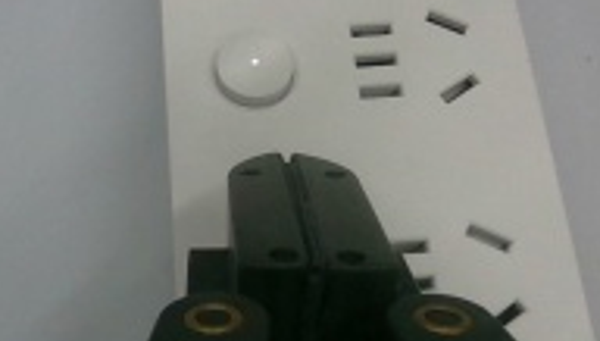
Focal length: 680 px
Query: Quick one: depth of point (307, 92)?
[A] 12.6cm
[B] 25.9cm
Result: A
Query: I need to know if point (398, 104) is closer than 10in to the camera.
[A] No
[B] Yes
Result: B
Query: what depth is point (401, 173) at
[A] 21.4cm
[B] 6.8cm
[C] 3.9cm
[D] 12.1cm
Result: D
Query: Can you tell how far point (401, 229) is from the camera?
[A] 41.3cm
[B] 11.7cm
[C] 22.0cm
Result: B
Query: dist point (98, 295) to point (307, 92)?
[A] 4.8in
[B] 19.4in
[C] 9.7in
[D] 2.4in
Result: D
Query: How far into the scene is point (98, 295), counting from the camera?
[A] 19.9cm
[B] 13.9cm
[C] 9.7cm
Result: B
